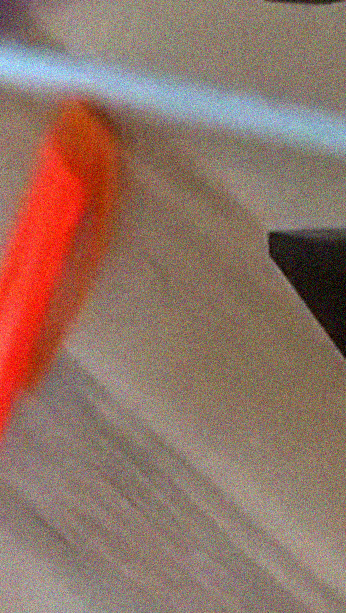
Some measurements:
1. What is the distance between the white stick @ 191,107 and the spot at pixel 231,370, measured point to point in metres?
0.051
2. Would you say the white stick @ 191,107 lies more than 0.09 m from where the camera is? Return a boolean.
True
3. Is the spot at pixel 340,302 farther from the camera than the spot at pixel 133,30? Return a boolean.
False
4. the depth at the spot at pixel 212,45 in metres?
0.128
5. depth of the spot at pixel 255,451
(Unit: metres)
0.139
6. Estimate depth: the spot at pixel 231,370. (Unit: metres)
0.136
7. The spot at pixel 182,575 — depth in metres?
0.141
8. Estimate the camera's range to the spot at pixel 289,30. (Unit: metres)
0.129
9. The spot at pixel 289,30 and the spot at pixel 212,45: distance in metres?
0.016
